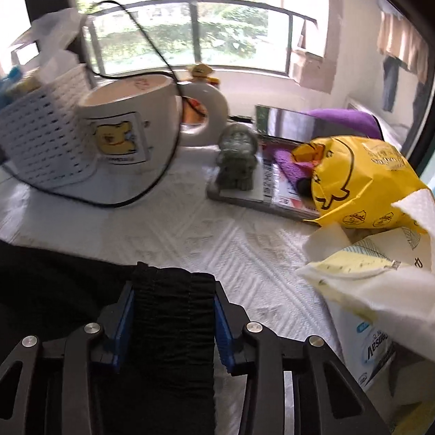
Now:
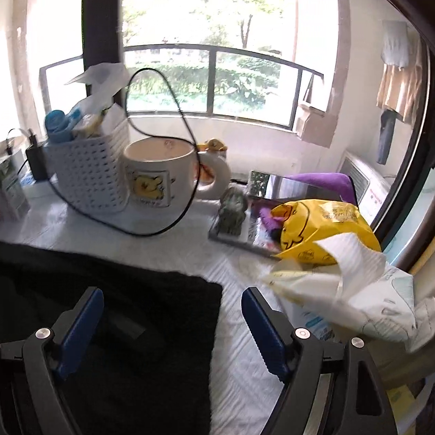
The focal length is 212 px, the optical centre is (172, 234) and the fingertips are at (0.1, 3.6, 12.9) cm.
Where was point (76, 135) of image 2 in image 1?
[13, 95]
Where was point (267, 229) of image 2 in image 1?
[290, 179]
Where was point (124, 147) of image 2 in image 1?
[80, 97]
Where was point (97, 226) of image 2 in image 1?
[61, 203]
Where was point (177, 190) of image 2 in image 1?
[155, 137]
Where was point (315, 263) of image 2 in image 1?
[363, 228]
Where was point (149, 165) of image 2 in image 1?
[109, 109]
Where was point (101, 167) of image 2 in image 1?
[50, 126]
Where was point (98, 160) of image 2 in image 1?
[44, 119]
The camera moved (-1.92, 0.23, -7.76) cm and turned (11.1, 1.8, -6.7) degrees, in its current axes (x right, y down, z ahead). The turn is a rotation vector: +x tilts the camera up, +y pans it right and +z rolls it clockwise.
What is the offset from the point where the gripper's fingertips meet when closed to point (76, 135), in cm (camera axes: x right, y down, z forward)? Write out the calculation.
Match in image 1: (13, 95)
Lens distortion: too large to triangulate
Depth by eye ≈ 21.4 cm
Right of the camera ≈ -11.4 cm
Down from the camera ≈ -11.8 cm
Offset = (right, down, depth) - fingertips = (-11.4, -11.8, 21.4) - (0.1, 3.6, 12.9) = (-11.5, -15.4, 8.5) cm
If I closed now, would that point be between the fingertips? no
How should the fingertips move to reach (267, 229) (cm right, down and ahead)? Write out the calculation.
Match in image 1: (290, 179)
Lens distortion: too large to triangulate
Depth by eye ≈ 24.1 cm
Right of the camera ≈ 11.7 cm
Down from the camera ≈ -0.6 cm
Offset = (right, down, depth) - fingertips = (11.7, -0.6, 24.1) - (0.1, 3.6, 12.9) = (11.6, -4.2, 11.2) cm
If I closed now, would that point be between the fingertips? no
